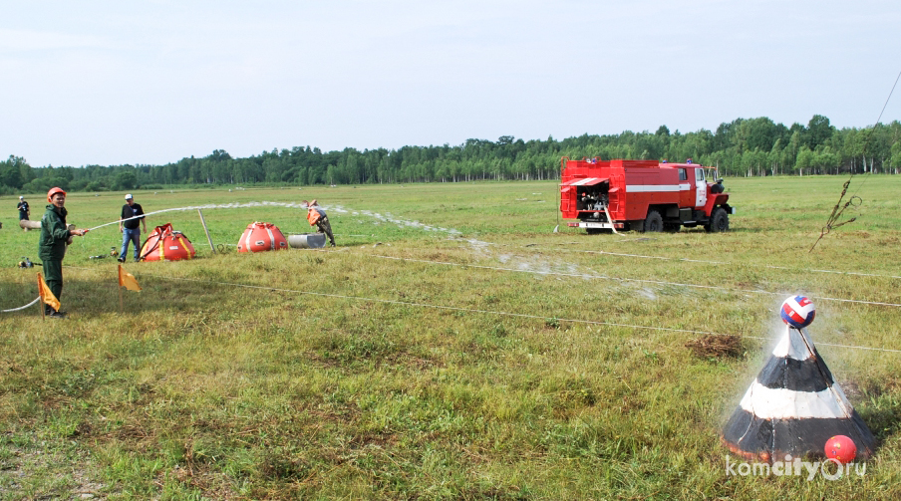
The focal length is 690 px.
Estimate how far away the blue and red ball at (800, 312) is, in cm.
453.1
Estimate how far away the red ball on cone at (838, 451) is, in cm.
444.5
